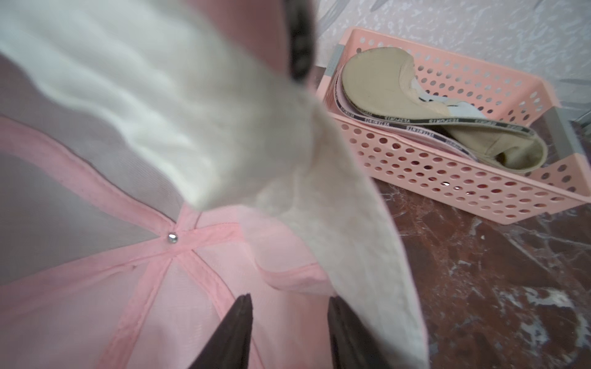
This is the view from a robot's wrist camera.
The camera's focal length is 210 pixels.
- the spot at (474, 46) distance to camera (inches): 15
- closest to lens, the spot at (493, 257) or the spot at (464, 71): spot at (493, 257)
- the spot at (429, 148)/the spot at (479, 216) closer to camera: spot at (429, 148)
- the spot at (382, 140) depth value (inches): 9
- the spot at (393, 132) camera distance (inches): 8
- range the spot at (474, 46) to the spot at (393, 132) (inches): 13
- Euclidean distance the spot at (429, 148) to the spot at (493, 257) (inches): 6
